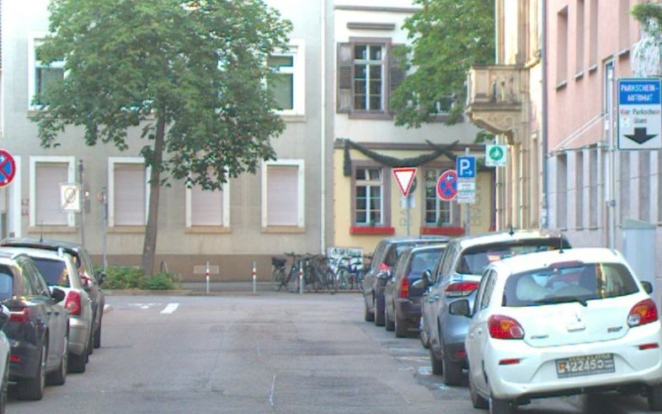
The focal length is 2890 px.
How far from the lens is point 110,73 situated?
263ft

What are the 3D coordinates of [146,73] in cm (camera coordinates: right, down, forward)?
(-508, -364, 7974)

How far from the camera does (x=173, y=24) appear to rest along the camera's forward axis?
79.4m

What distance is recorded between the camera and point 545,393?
2528cm

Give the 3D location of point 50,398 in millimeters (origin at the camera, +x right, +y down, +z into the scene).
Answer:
(-2757, 1874, 28378)

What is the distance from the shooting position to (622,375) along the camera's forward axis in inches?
984

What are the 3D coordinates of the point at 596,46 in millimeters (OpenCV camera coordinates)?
(4924, -2935, 53597)

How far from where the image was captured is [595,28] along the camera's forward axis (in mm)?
56222

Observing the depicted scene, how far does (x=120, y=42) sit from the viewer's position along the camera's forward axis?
79.6 m

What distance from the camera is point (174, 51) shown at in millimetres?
79490

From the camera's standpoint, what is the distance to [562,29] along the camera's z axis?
6241 centimetres

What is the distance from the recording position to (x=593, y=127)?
54.2 metres
